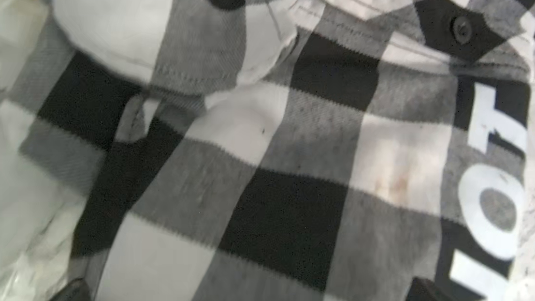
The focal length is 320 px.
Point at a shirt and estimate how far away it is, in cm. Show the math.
Location: (281, 115)
Opposite edges: (24, 66), (527, 106)
Apparent span = √((527 − 24)² + (106 − 66)²) = 505 px
Actual span ≈ 21.0 cm
Distance = focal length × actual span ÷ apparent span = 320 × 21.0 ÷ 505 = 13.3 cm
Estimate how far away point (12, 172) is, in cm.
13.6
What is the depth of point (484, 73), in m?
0.15
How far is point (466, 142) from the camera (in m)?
0.13
